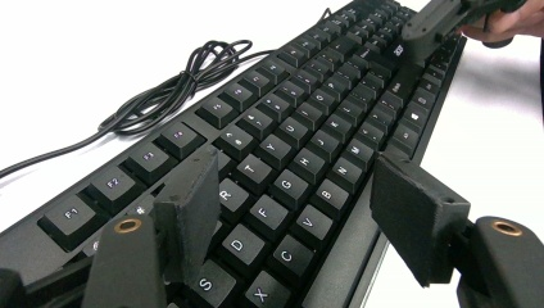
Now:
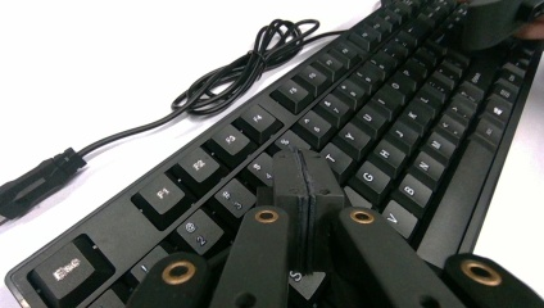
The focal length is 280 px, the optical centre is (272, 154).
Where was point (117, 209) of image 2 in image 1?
[21, 234]
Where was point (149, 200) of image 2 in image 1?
[55, 222]
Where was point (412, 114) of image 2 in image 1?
[334, 123]
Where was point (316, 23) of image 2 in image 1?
[249, 43]
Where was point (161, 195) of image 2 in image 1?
[68, 216]
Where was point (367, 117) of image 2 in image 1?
[290, 128]
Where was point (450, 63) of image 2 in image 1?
[373, 75]
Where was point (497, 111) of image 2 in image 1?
[414, 116]
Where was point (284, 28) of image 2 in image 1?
[219, 49]
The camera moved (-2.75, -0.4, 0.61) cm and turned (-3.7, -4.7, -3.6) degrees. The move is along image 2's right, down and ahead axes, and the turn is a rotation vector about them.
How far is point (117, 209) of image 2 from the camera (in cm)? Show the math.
Match in image 1: (21, 234)
Lens distortion: small
Corrected for the turn = (21, 234) rotated by (3.7, 4.7, 3.6) degrees = (59, 196)
Disparity in x = 59 - 117 = -58 px
Pixels from centre = 59 - 272 = -213 px
Depth = (focal length * move right - pixels from centre * move ahead) / disparity = (280 * (-2.75) - (-213) * 0.61) / (-58) = (-770 - (-129.93)) / (-58) = -640.07 / (-58) = 11.0 cm
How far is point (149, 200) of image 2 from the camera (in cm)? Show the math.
Match in image 1: (55, 222)
Lens distortion: small
Corrected for the turn = (55, 222) rotated by (3.7, 4.7, 3.6) degrees = (89, 188)
Disparity in x = 89 - 149 = -60 px
Pixels from centre = 89 - 272 = -183 px
Depth = (focal length * move right - pixels from centre * move ahead) / disparity = (280 * (-2.75) - (-183) * 0.61) / (-60) = (-770 - (-111.63)) / (-60) = -658.37 / (-60) = 11.0 cm
